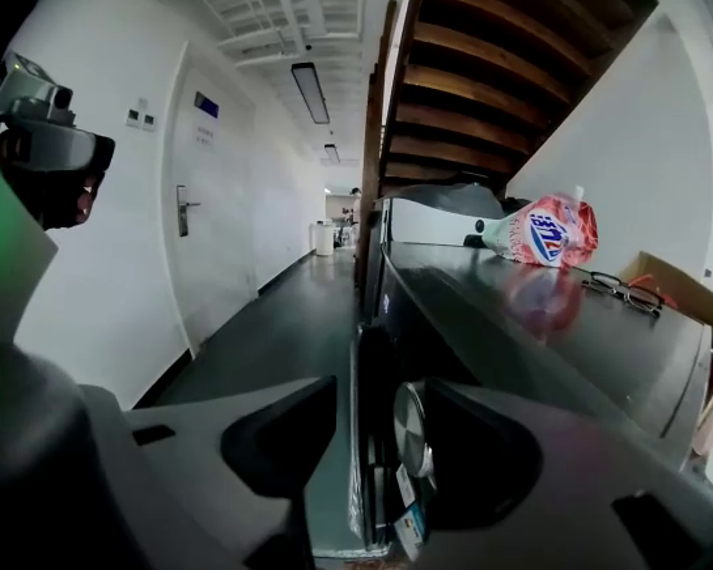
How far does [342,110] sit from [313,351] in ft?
10.55

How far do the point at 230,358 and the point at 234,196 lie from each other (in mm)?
1436

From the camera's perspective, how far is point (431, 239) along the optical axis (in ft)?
2.27

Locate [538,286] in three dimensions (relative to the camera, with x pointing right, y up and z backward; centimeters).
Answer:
(20.1, -0.2, -16.7)

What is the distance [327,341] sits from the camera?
148.0cm

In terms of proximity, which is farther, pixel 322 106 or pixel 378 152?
pixel 322 106

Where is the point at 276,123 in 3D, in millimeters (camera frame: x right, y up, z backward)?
(-1121, 2149, -2145)

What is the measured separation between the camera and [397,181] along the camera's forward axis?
1743 mm

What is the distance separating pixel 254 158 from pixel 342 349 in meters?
2.18

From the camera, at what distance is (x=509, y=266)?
0.26 metres

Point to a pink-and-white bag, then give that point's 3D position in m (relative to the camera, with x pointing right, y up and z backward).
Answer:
(544, 234), at (0.407, 0.112, -0.311)

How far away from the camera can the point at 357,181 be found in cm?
453.4

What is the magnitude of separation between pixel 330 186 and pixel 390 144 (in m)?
3.71

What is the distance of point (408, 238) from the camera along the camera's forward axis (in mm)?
763

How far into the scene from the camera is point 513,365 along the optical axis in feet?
0.27

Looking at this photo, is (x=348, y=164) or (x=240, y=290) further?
(x=348, y=164)

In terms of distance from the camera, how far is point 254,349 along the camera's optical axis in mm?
1347

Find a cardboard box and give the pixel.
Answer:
[686, 294]
